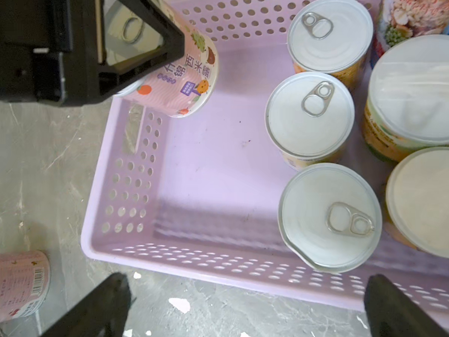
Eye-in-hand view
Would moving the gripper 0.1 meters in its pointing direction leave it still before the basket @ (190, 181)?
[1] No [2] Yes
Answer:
[2]
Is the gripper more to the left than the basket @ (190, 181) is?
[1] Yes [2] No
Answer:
[2]
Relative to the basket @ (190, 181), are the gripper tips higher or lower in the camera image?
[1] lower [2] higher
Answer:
[1]
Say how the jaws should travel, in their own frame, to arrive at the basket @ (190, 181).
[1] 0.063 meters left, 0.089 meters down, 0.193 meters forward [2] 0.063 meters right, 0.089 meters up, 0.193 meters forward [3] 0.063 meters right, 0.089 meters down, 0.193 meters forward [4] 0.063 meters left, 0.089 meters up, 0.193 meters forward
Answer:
[1]
